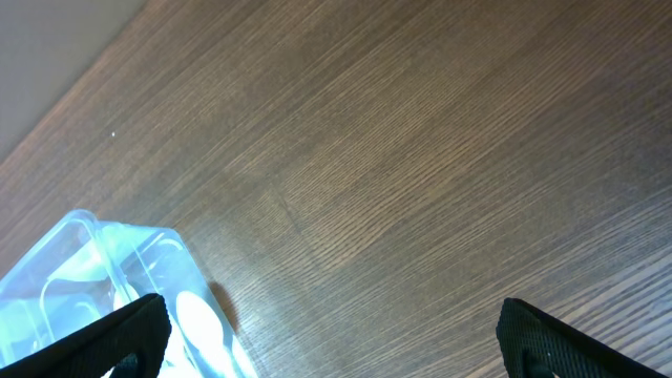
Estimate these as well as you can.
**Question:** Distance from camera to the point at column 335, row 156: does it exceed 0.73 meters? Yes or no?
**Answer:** No.

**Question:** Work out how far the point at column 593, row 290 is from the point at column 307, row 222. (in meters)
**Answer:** 0.219 meters.

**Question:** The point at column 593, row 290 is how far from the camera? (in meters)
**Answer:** 0.231 meters.

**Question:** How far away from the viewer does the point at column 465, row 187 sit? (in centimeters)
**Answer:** 26.6 centimeters.

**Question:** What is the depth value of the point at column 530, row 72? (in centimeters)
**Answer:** 26.2 centimeters.

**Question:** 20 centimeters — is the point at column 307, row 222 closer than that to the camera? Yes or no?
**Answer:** No.

